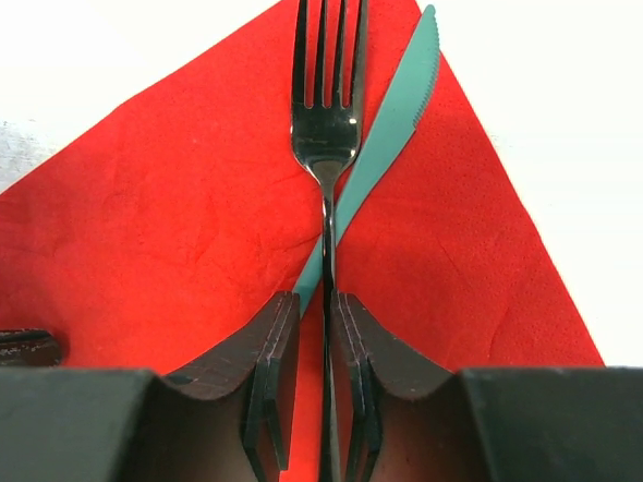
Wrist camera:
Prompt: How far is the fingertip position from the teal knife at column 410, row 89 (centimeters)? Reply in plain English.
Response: roughly 7.7cm

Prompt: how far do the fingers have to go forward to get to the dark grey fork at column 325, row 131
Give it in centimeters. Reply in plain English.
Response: Roughly 3.6cm ahead of the tips.

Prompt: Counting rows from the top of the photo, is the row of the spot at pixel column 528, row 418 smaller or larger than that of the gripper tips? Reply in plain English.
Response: The row number is larger for the spot at pixel column 528, row 418.

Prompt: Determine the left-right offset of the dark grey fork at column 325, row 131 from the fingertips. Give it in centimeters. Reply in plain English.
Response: It's 0.6cm right.

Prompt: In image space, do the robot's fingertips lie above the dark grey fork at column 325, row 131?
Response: No.

